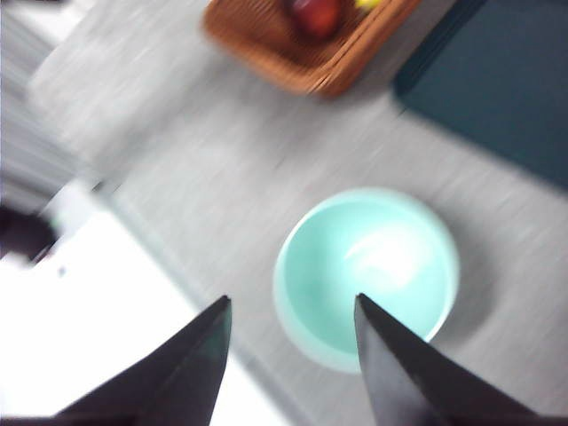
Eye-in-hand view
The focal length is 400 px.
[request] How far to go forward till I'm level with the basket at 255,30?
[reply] Around 0.389 meters forward.
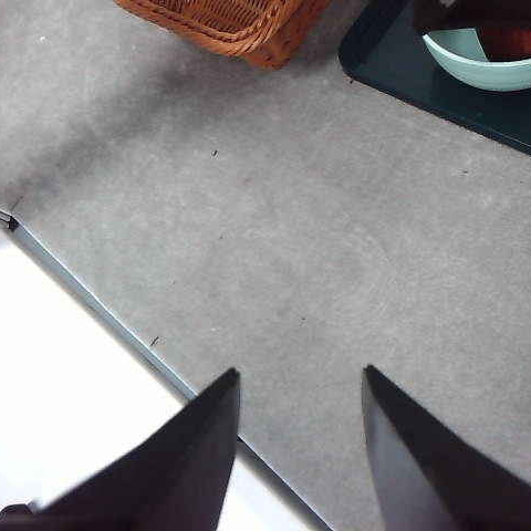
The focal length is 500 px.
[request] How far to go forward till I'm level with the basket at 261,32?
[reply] Around 0.279 meters forward.
